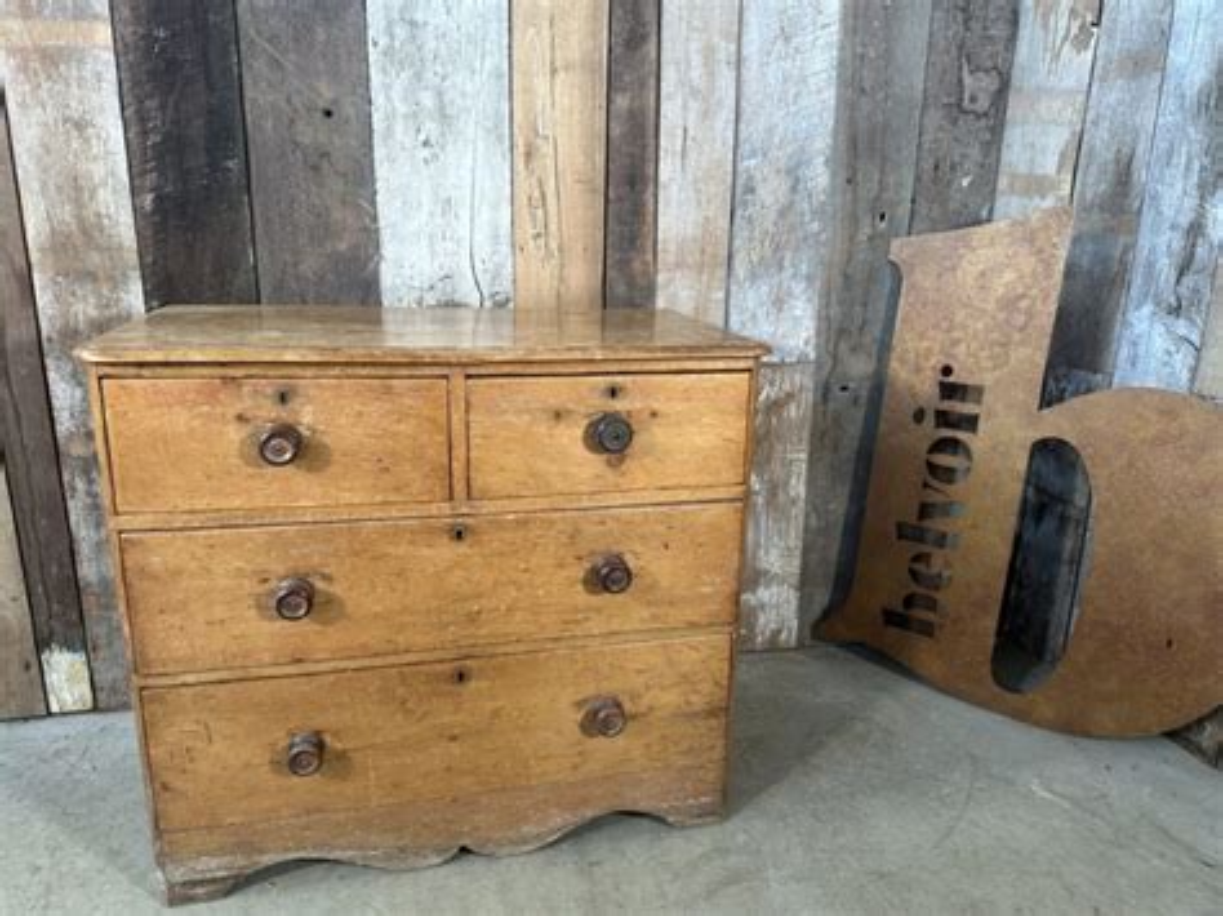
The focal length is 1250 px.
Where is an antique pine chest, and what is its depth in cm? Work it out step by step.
Pixel: (421, 576)
Opposite edges: (127, 607), (741, 540)
Apparent span = sqrt((741 - 127)**2 + (607 - 540)**2) = 618 px
Physical span ~ 94.2 cm
Distance = focal length * physical span / apparent span = 1250 * 94.2 / 618 = 190.5 cm
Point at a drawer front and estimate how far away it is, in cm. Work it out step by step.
Pixel: (427, 581)
Opposite edges: (127, 602), (736, 561)
Apparent span = sqrt((736 - 127)**2 + (602 - 561)**2) = 610 px
Physical span ~ 92.8 cm
Distance = focal length * physical span / apparent span = 1250 * 92.8 / 610 = 190.2 cm
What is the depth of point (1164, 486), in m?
2.313
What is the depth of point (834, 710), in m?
2.523
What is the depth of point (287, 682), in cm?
189.1
